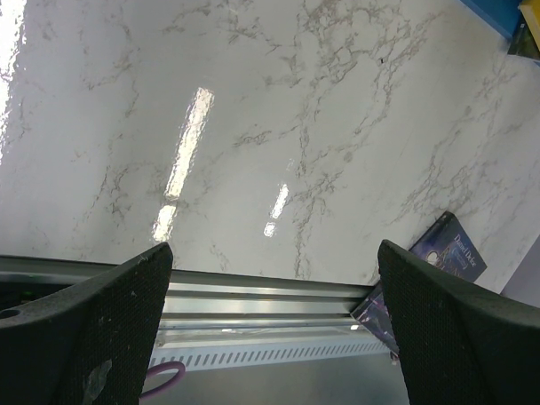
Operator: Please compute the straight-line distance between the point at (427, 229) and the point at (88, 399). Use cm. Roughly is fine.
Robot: 53 centimetres.
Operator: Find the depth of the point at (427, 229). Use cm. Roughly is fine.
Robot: 53 centimetres.
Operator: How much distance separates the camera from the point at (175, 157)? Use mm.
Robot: 309 millimetres.
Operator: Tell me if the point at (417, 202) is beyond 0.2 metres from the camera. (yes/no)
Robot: Yes.
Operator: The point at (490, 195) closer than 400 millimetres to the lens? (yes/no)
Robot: No.
